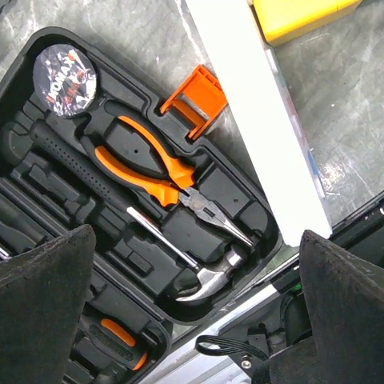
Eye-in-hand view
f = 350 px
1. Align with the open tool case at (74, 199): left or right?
left
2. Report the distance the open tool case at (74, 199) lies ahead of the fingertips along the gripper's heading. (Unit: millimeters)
102
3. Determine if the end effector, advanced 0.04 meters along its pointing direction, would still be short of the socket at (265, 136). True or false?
True.
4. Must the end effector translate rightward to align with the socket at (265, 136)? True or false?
True.
